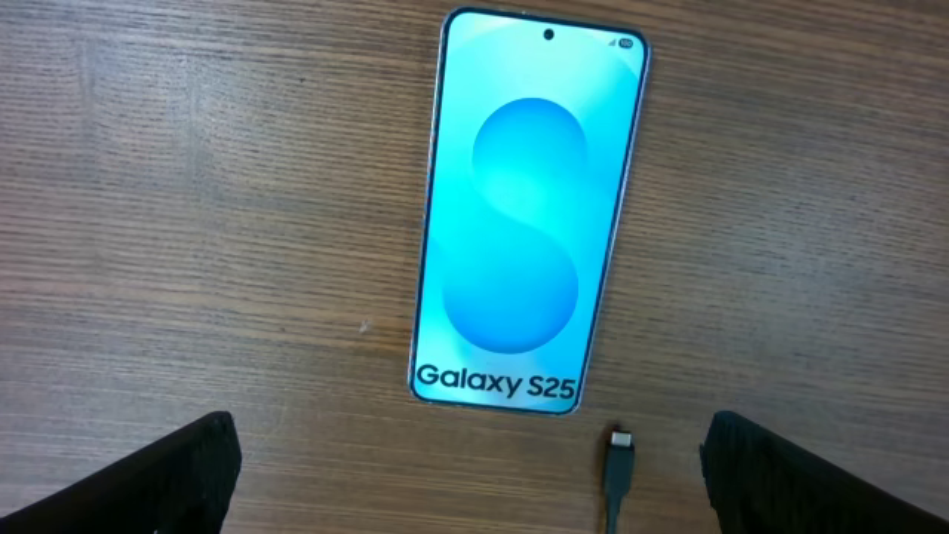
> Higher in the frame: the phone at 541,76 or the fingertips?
The phone at 541,76
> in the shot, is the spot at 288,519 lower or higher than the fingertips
Lower
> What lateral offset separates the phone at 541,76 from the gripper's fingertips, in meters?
Right 0.023 meters
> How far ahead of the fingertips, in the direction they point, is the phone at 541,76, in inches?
4.2 inches
